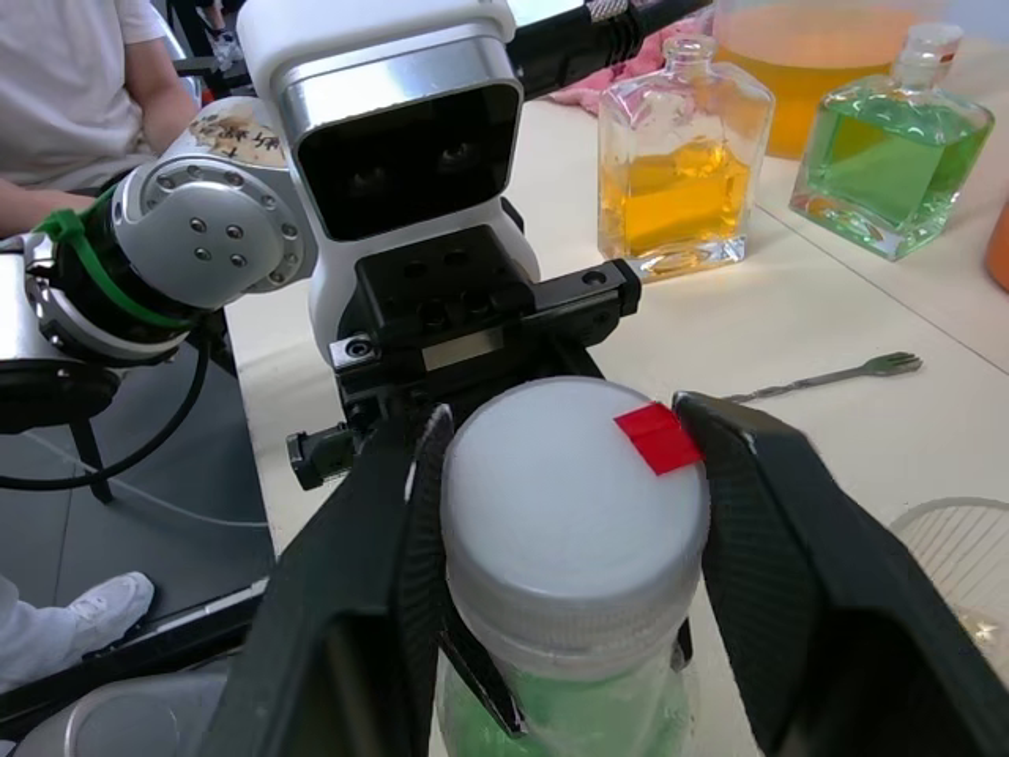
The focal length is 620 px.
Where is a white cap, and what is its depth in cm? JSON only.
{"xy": [573, 544], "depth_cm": 8.0}
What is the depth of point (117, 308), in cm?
23.0
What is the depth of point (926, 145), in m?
0.37
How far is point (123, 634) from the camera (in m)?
1.01
